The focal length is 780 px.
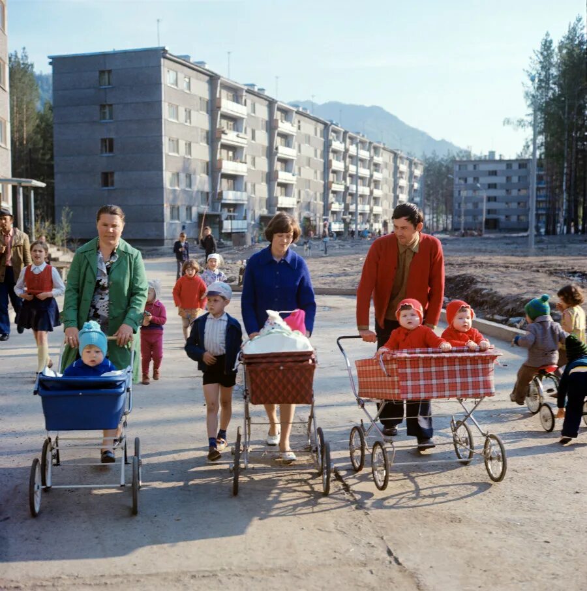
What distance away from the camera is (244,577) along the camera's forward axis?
12.8 ft

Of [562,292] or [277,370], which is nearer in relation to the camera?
[277,370]

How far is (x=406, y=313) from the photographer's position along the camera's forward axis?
5730 mm

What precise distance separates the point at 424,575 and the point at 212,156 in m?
67.9

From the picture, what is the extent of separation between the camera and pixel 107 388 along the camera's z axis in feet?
16.1

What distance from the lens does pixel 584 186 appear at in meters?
71.6

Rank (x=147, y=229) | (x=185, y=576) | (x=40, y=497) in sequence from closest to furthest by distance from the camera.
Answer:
(x=185, y=576), (x=40, y=497), (x=147, y=229)

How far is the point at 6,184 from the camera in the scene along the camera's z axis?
31766 mm

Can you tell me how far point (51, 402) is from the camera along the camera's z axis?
4.81 meters

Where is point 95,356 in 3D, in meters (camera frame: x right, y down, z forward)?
(-1.35, 0.42, 5.32)

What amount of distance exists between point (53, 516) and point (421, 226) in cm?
346

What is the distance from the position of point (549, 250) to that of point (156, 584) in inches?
1611

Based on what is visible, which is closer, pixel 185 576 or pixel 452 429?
pixel 185 576

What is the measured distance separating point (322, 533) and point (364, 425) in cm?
299

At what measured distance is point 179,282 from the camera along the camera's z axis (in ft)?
37.6

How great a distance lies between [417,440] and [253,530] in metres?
2.13

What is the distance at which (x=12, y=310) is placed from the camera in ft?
57.7

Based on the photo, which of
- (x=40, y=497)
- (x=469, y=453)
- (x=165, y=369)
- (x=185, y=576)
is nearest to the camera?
(x=185, y=576)

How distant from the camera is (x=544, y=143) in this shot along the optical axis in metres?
69.6

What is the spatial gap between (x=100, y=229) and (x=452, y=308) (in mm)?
2902

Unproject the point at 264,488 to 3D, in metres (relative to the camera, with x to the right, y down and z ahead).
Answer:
(-0.20, 1.34, 5.41)

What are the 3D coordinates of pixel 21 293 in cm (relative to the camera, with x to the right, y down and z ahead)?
(-326, -2, 930)

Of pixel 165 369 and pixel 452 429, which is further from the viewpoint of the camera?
pixel 165 369
